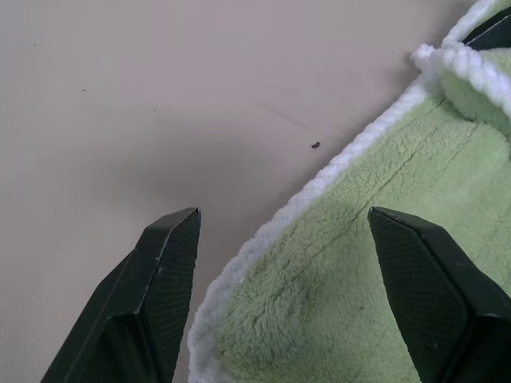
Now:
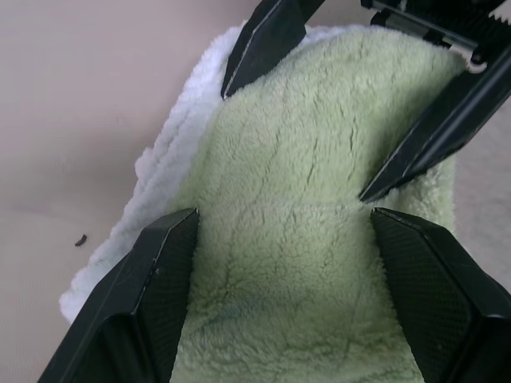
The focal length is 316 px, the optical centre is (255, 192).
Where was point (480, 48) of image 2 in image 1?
out of view
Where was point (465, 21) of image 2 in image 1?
out of view
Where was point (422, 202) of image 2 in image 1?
out of view
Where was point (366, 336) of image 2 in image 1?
out of view
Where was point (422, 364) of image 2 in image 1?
on the gripper
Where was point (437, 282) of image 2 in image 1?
on the gripper
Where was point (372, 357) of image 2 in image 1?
out of view
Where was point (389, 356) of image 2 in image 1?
out of view
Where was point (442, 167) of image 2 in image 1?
out of view
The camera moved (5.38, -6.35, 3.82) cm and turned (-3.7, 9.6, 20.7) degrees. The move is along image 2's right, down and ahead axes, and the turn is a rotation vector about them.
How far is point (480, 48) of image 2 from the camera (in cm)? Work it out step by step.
In image 1: out of view, so can't triangulate
Estimated depth ≈ 10.7 cm
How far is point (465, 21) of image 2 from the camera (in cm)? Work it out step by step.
In image 1: out of view, so can't triangulate
Estimated depth ≈ 11.2 cm
